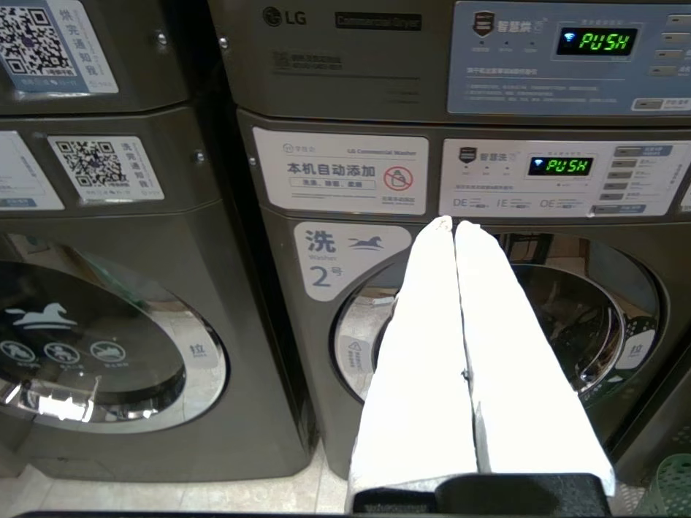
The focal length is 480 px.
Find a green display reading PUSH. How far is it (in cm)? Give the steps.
Pixel: (582, 41)
Edges: (559, 41), (634, 42)
Span in pixels = sqrt((634 - 559)^2 + (42 - 41)^2) = 75 px
True span: about 7.0 cm
Depth = focal length * true span / span in pixels = 480 * 7.0 / 75 = 44.8 cm
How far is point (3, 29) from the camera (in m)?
0.433
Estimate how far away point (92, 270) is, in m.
0.661
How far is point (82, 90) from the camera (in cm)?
47.6
